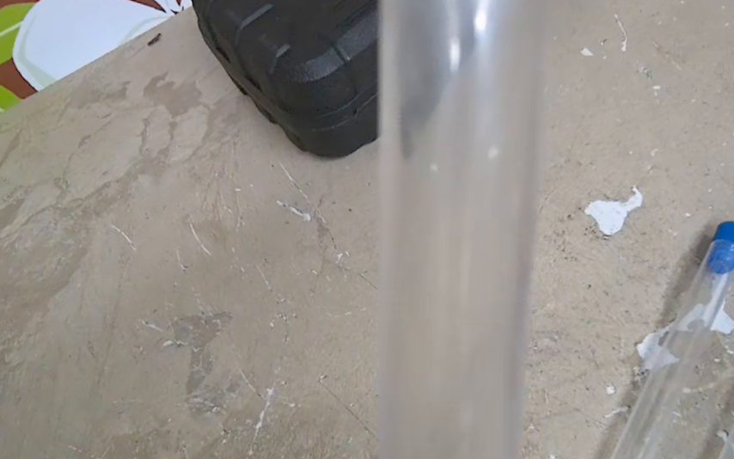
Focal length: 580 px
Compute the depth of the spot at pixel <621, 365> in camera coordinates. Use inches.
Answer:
Estimated at 9.7 in.
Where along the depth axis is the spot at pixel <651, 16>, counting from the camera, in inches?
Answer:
About 14.0 in from the camera.
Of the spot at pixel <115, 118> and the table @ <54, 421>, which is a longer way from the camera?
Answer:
That would be the spot at pixel <115, 118>.
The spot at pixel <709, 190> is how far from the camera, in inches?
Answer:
Roughly 11.1 in.
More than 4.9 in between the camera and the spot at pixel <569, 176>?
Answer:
yes
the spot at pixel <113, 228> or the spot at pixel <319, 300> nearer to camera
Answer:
Looks like the spot at pixel <319, 300>.
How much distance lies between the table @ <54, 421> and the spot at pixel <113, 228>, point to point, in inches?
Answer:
Roughly 4.4 in in a straight line.
